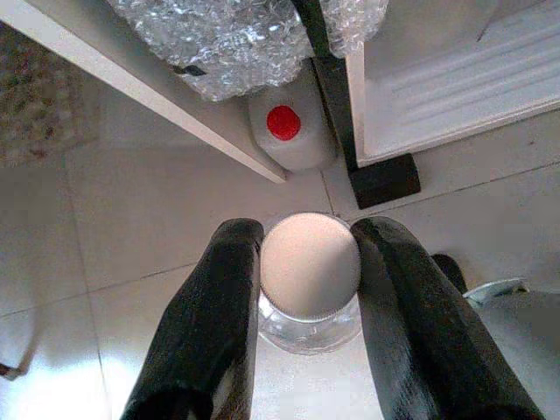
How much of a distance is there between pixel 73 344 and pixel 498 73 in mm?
975

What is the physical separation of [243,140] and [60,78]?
65.7 cm

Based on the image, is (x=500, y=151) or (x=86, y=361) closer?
(x=500, y=151)

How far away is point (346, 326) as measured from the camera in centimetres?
10.9

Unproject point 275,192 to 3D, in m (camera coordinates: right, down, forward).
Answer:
(-0.013, -0.036, 0.690)

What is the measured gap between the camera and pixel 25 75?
0.877 meters

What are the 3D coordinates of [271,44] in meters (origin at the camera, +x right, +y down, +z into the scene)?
(-0.005, -0.081, 0.173)

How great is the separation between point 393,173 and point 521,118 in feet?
0.721

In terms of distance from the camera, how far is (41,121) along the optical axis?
33.83 inches

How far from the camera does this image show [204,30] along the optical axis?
159mm

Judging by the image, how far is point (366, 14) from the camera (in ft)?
0.533

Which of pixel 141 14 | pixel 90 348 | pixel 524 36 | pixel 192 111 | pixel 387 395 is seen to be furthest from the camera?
pixel 90 348

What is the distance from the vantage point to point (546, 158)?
0.580m

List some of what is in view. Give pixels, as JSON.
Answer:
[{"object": "clear jar", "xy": [310, 279]}]

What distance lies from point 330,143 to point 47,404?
0.849m

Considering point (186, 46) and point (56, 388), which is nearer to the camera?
point (186, 46)

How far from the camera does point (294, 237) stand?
0.092 meters

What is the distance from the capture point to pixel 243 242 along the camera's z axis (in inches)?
3.35
